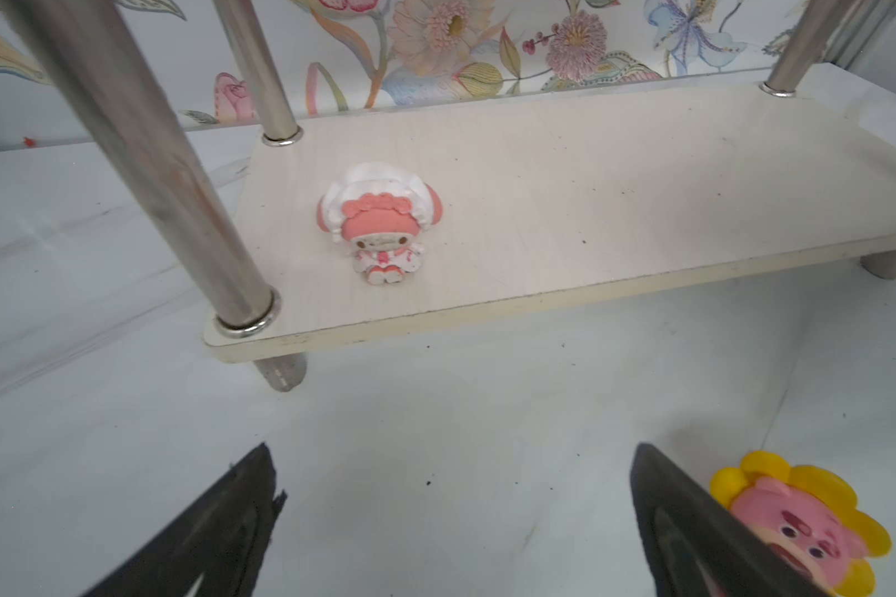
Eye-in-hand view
- TCP-closest the whitish-and-pink figurine at x=380, y=205 or the chrome leg at x=284, y=369: The whitish-and-pink figurine
